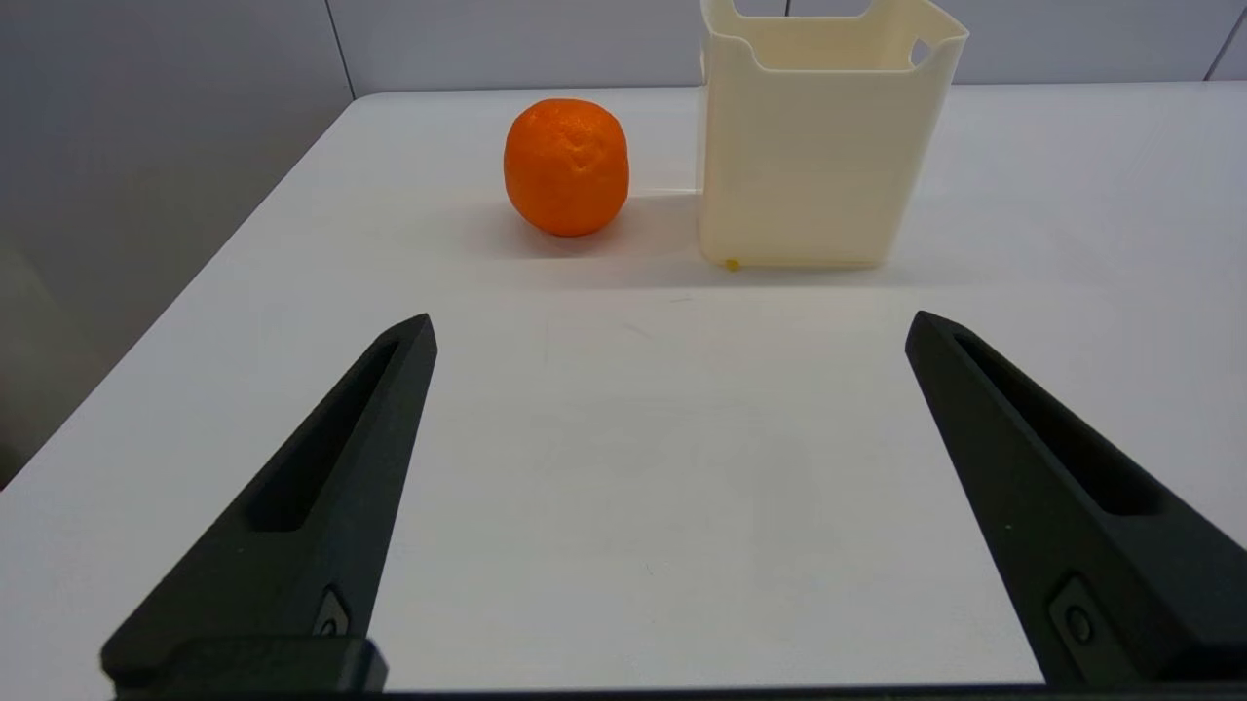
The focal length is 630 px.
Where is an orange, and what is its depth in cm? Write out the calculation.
Location: (567, 167)
Edge pixels: (566, 98), (566, 237)
Size in the image = 237 - 98 = 139 px
True size ~ 7.7 cm
Depth = focal length * true size / size in the image = 630 * 7.7 / 139 = 34.9 cm
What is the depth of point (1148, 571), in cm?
6.5
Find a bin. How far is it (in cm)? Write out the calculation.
Location: (810, 165)
Edge pixels: (699, 136), (930, 136)
Size in the image = 930 - 699 = 231 px
True size ~ 11.2 cm
Depth = focal length * true size / size in the image = 630 * 11.2 / 231 = 30.5 cm
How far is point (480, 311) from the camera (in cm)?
33.1
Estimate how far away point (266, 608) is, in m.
0.063
